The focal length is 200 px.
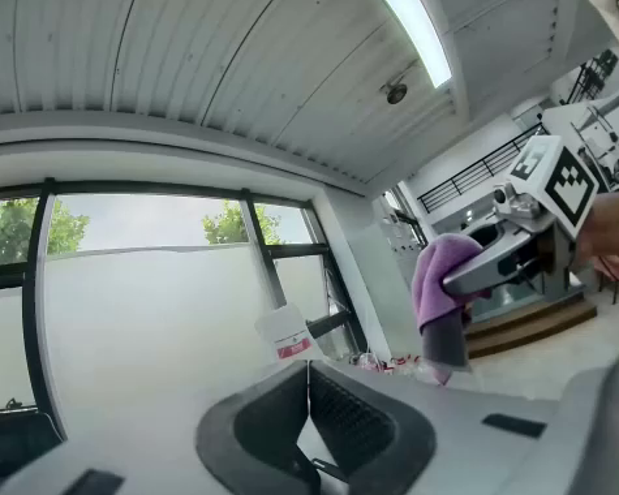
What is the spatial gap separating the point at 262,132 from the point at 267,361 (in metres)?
2.072

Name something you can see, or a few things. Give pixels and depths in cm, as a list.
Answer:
- cloth [430, 276]: 18.8 cm

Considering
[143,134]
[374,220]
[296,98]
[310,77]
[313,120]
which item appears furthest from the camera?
[374,220]

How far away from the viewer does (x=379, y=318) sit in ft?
6.475

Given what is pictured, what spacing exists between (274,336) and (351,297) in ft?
4.649

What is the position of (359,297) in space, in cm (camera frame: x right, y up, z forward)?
(56.5, -56.7, 215.2)

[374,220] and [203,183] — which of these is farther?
[374,220]

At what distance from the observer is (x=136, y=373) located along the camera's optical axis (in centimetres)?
80.1

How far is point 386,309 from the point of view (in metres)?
1.914

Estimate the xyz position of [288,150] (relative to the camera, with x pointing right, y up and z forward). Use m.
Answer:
(-0.232, 1.109, 2.113)

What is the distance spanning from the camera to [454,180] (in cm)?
600.4

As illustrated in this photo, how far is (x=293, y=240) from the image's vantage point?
229.6 cm

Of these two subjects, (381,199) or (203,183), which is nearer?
(203,183)

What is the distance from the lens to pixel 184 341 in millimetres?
1087

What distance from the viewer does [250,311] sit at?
150.6 cm

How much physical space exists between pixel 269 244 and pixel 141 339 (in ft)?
4.566

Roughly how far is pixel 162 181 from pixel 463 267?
1.969 m

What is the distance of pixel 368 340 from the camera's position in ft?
6.747
